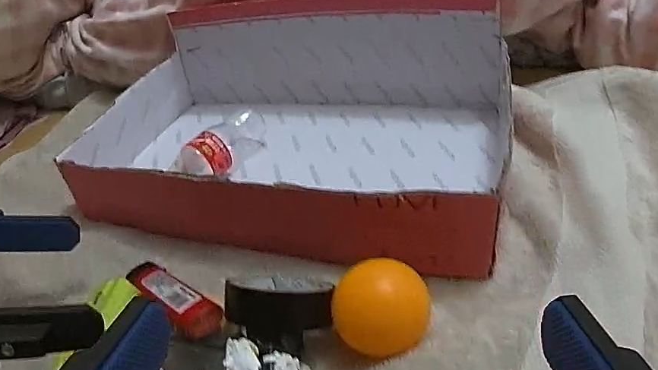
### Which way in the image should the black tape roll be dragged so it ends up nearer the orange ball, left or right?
right

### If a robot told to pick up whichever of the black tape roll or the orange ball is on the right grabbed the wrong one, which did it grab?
the black tape roll

